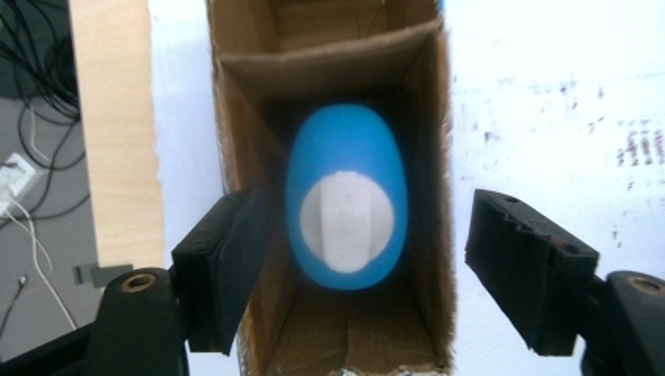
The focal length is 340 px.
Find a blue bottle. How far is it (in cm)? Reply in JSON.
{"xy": [345, 201], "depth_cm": 11.6}
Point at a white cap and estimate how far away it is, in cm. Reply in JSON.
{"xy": [345, 221], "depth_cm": 11.6}
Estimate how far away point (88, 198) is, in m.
1.049
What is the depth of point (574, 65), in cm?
29.2
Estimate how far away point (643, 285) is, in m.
0.062
